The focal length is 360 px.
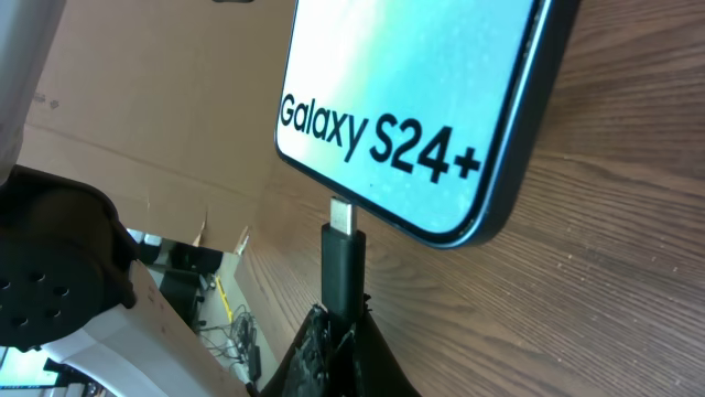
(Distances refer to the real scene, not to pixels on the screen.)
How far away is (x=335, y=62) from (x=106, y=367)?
261 millimetres

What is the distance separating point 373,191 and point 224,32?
0.81 meters

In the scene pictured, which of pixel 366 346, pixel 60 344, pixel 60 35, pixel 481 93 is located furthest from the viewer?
pixel 60 35

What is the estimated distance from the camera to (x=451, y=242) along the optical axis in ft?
0.17

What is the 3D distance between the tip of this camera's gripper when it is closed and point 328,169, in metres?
0.04

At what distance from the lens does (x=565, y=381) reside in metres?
0.27

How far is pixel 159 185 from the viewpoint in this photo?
2.474ft

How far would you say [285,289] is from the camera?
65.6cm

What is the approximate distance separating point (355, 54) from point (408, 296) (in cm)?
38.0

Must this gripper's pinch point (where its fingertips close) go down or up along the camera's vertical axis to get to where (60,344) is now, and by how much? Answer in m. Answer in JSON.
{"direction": "down", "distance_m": 0.053}

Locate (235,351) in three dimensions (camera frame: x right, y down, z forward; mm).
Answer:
(-787, 1065, 2456)

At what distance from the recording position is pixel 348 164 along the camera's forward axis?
0.07 meters

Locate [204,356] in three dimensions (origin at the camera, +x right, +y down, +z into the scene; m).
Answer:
(-0.115, 0.127, 0.283)

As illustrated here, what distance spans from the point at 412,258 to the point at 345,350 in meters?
0.37

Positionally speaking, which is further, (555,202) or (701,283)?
(555,202)

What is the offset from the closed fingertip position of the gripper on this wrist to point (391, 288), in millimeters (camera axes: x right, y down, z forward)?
(53, 79, 349)

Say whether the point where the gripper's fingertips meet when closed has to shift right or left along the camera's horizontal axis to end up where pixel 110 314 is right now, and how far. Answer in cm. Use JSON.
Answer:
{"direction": "left", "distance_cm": 14.6}

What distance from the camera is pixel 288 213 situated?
74.4 cm

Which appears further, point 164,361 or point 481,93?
point 164,361

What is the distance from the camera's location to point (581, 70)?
1.089 ft

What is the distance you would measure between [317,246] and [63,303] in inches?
17.11

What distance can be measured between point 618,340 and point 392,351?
0.746ft

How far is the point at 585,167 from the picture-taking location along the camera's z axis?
30.3 centimetres

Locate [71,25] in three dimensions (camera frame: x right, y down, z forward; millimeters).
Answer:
(-487, -299, 619)

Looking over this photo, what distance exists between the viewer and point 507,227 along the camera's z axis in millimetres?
345

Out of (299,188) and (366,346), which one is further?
(299,188)

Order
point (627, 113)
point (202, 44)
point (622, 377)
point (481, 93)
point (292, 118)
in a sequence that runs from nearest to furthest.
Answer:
point (481, 93), point (292, 118), point (622, 377), point (627, 113), point (202, 44)
